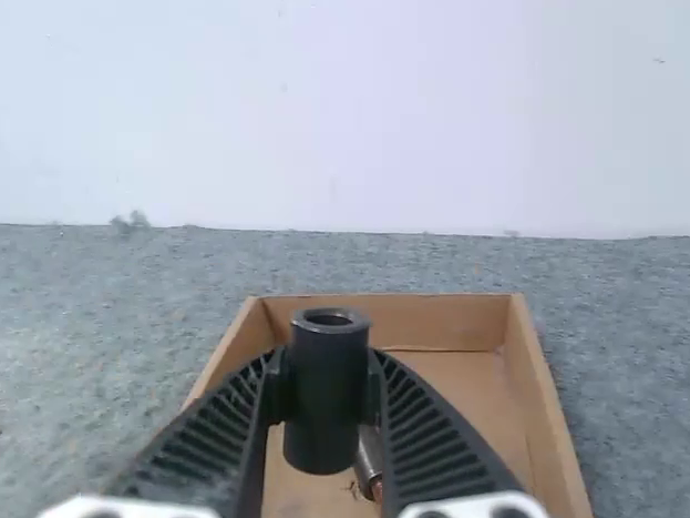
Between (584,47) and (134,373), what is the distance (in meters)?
0.354

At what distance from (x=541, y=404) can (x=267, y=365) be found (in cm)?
13.7

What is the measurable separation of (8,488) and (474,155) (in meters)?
0.351

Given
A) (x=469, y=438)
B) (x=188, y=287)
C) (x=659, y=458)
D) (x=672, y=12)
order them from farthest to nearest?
(x=188, y=287) → (x=672, y=12) → (x=659, y=458) → (x=469, y=438)

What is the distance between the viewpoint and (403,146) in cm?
39.0

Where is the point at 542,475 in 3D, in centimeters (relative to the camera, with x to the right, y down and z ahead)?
(8.0, 8.7, 20.1)

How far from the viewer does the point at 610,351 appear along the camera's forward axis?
0.903ft

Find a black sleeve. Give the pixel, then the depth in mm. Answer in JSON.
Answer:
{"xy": [326, 335], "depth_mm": 111}

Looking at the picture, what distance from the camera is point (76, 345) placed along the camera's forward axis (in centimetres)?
34.0

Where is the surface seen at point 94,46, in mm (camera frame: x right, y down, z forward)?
(-204, -174, 413)

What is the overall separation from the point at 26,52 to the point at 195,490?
19.02 inches

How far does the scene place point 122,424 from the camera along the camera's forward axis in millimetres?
273

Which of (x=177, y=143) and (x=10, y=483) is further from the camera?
(x=177, y=143)

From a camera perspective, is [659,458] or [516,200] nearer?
[659,458]

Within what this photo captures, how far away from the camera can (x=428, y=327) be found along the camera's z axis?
11.11 inches

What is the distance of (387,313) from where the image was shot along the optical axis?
28.2 centimetres

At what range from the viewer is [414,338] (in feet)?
0.943

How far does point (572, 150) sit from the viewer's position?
360mm
